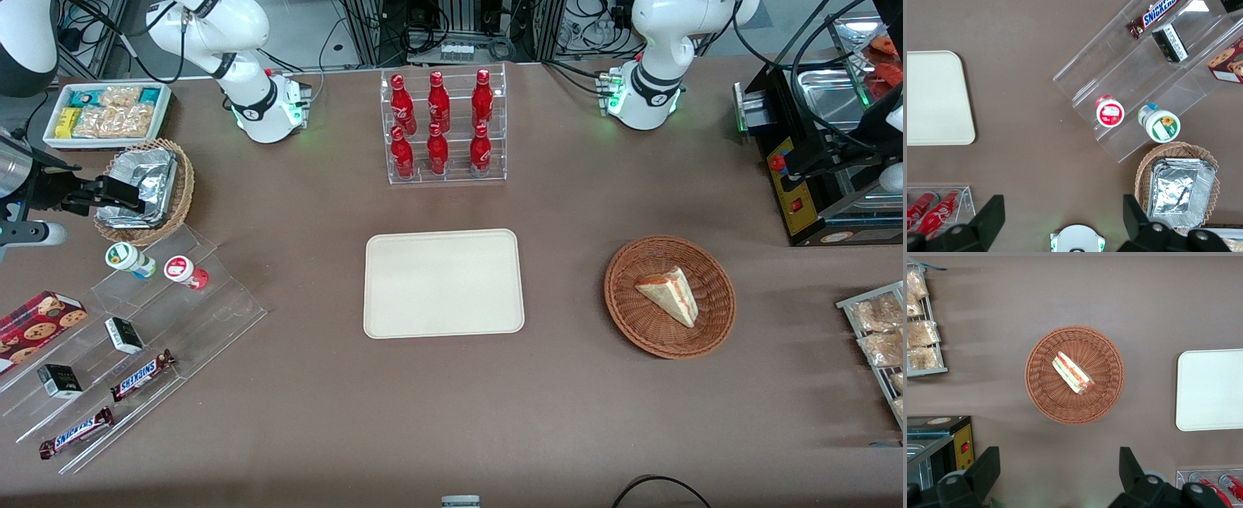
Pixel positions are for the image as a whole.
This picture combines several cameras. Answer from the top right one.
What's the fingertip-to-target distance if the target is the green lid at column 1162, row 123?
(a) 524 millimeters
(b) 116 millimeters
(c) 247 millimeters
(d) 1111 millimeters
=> (c) 247 millimeters
